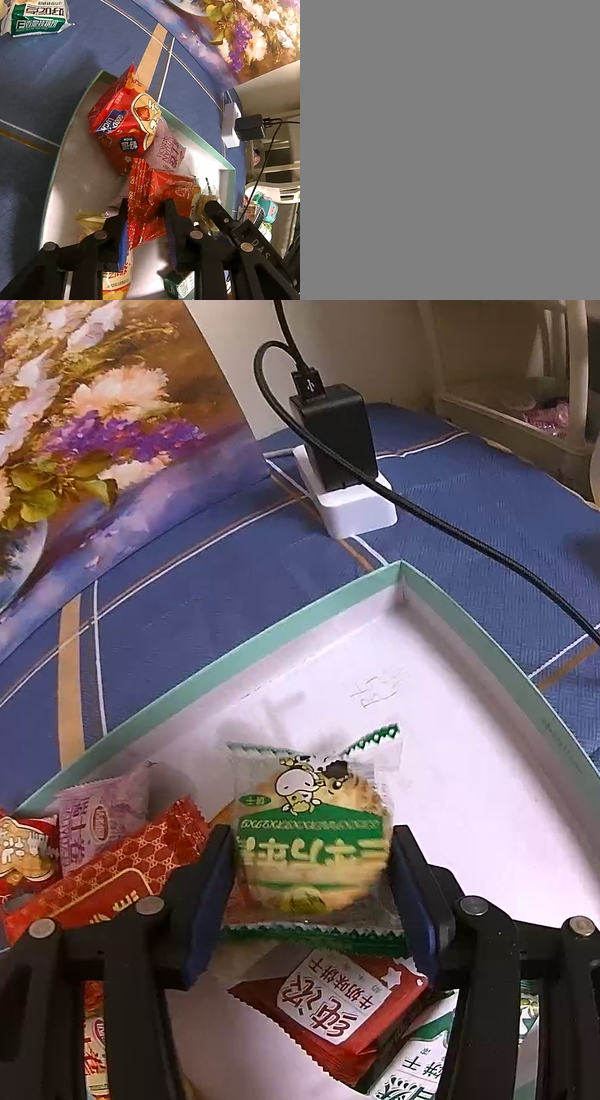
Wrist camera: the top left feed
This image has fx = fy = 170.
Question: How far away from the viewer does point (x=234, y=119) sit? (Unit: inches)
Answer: Maybe 14.0 inches.

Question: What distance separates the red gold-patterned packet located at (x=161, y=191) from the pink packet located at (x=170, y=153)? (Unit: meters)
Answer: I get 0.051 meters.

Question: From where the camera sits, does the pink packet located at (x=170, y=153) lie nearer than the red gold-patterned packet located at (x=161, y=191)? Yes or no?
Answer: no

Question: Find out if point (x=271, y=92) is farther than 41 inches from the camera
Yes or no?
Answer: no

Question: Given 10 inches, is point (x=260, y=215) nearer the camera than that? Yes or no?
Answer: no

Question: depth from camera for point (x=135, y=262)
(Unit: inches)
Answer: It's roughly 6.0 inches from the lens.

